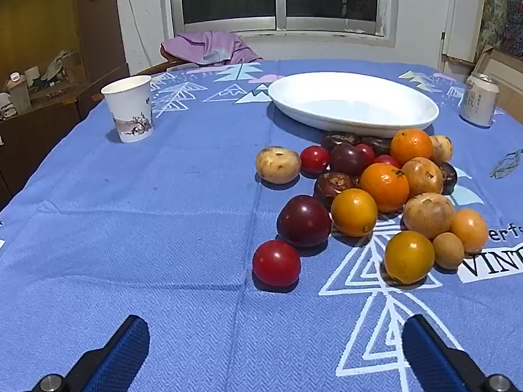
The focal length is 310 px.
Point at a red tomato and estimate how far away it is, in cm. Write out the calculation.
Position in the image: (275, 261)
Edges: (252, 264), (300, 264)
Span in the image = 300 - 252 = 48 px
Real span ≈ 3.2 cm
Distance = focal length × real span / span in the image = 310 × 3.2 / 48 = 20.7 cm
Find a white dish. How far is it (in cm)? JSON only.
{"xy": [350, 102], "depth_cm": 46.0}
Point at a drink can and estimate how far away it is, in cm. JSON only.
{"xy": [478, 102], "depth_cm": 41.1}
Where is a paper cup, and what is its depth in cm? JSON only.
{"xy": [127, 95], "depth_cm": 34.4}
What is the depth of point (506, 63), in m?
1.029
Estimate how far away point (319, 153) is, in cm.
30.0
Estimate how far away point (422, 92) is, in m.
0.546
